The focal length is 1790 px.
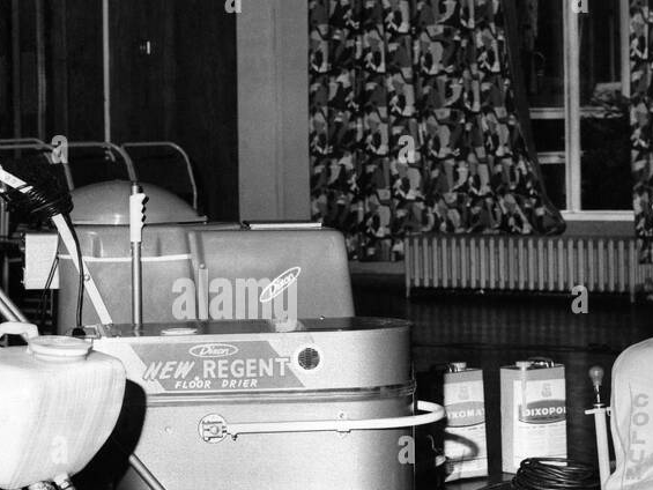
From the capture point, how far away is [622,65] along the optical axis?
11.9 metres

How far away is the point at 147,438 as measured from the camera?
3962 mm

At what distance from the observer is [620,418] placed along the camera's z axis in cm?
379

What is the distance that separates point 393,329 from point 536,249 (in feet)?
23.7

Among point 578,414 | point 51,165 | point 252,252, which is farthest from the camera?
point 578,414

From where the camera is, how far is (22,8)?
1284 centimetres

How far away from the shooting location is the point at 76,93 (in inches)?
495

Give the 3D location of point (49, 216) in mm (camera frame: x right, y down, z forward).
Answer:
(-582, -60, 3748)

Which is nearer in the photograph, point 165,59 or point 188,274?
point 188,274

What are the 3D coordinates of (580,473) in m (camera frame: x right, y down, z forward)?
(0.66, 0.60, 4.69)

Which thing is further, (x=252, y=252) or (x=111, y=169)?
(x=111, y=169)

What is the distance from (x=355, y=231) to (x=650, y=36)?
7.47 feet

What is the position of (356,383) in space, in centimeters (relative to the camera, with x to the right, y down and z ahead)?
(7, 31, 402)

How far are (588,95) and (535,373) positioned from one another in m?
6.90

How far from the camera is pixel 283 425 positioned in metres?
3.95

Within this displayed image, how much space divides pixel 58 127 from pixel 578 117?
3.61 m

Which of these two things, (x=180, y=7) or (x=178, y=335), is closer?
(x=178, y=335)

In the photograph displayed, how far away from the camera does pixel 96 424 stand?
3234 millimetres

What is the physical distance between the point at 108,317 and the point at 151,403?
0.33 m

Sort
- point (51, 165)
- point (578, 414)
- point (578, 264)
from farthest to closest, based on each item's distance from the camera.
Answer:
point (578, 264)
point (578, 414)
point (51, 165)

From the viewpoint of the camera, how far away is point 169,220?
481 centimetres

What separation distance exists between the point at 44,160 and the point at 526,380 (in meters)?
1.82

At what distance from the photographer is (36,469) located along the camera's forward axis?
321cm
